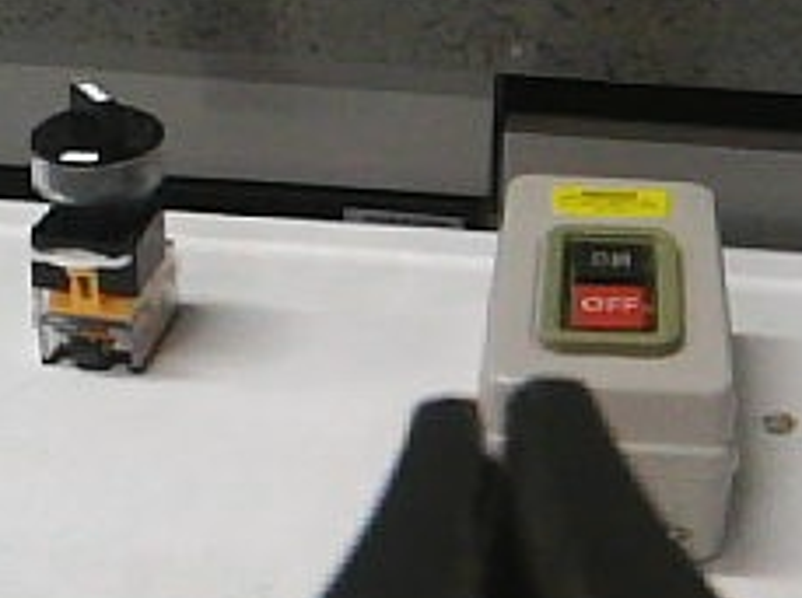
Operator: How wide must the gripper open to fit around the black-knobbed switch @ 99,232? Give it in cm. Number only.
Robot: 3.3
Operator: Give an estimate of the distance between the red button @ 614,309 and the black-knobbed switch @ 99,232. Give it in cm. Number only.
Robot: 13.7
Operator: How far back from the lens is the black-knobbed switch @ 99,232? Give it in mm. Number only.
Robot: 445
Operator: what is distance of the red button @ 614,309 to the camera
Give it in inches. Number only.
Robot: 15.8
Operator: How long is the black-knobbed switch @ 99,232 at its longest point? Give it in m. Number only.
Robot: 0.076
